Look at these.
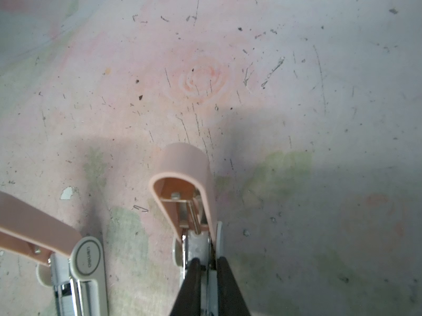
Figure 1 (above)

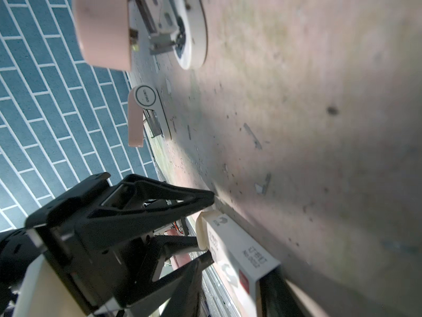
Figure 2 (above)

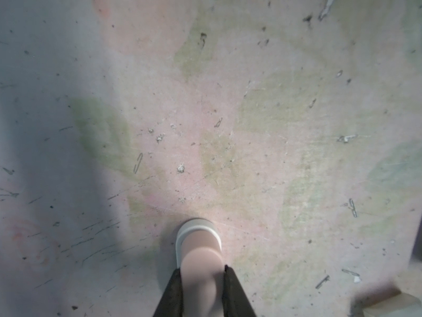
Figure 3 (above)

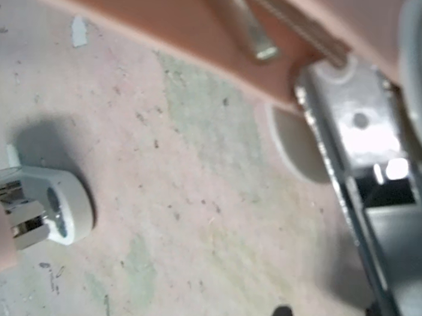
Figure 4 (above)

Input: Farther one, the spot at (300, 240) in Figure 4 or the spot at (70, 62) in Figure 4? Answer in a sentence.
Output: Of the spot at (300, 240) in Figure 4 and the spot at (70, 62) in Figure 4, the one farther from the camera is the spot at (70, 62) in Figure 4.
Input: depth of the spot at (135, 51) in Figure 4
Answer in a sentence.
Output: The spot at (135, 51) in Figure 4 is at a depth of 134 mm.
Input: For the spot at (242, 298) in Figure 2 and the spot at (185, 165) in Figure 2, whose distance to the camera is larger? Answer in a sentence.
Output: In terms of distance to the camera, between the spot at (242, 298) in Figure 2 and the spot at (185, 165) in Figure 2 the larger belongs to the spot at (185, 165) in Figure 2.
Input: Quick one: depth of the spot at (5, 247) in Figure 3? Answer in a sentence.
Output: From the lens, the spot at (5, 247) in Figure 3 is about 104 mm away.
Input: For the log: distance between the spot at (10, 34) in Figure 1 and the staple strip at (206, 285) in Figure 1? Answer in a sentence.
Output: The 3D distance between the spot at (10, 34) in Figure 1 and the staple strip at (206, 285) in Figure 1 comes to 299 mm.
